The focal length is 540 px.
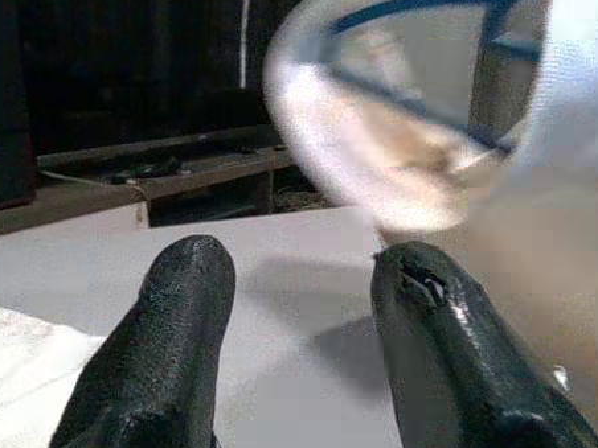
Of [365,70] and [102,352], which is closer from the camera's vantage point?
[102,352]

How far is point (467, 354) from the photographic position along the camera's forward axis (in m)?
0.07

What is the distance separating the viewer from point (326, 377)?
12.88 inches

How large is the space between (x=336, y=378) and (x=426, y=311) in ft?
0.86

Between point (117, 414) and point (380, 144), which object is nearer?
point (117, 414)

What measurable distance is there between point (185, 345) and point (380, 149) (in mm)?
253

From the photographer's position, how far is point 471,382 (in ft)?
0.21

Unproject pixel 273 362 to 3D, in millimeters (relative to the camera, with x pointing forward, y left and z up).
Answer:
(344, 17, -89)

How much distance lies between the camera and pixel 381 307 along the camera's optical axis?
9.7 centimetres

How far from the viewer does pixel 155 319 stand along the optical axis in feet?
0.23

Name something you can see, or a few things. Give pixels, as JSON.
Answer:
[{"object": "blue hanger", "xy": [435, 3]}]

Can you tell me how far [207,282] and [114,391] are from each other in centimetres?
2.7

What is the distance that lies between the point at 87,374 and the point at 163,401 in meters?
0.01

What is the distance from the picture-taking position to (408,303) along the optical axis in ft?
0.27

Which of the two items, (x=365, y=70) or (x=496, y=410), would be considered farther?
(x=365, y=70)

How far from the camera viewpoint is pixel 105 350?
2.66 inches

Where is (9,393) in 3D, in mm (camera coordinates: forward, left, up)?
(299, 167, -98)

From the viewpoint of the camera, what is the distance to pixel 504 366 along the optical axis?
66 mm
